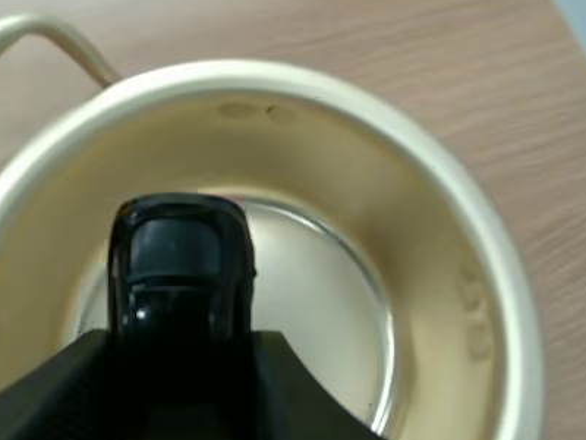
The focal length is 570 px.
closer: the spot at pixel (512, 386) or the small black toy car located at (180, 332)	The small black toy car located at (180, 332).
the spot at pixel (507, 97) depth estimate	0.262 m.
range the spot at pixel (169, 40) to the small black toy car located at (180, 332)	0.183 m.
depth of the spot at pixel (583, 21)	0.273 m.
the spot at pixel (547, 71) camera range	0.270 m.
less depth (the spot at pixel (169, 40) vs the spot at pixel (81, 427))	The spot at pixel (81, 427).
